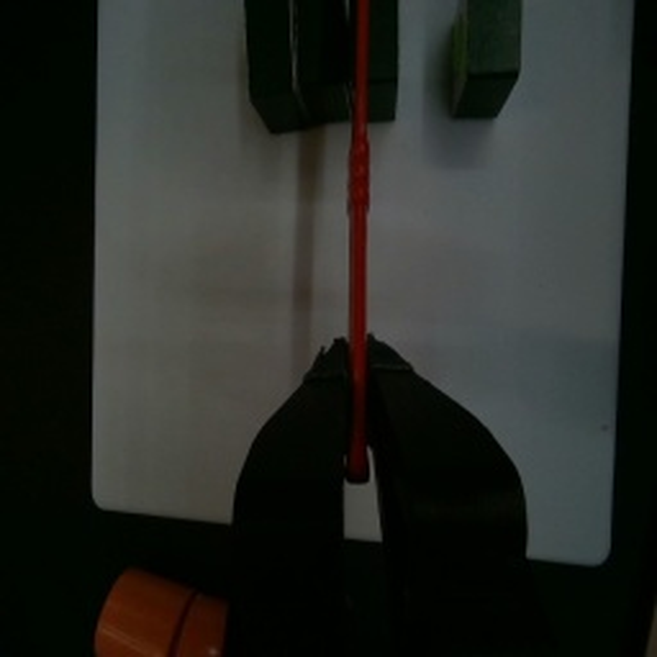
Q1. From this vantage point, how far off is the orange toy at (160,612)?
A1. approx. 7.4 in

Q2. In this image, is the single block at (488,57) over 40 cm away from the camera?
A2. no

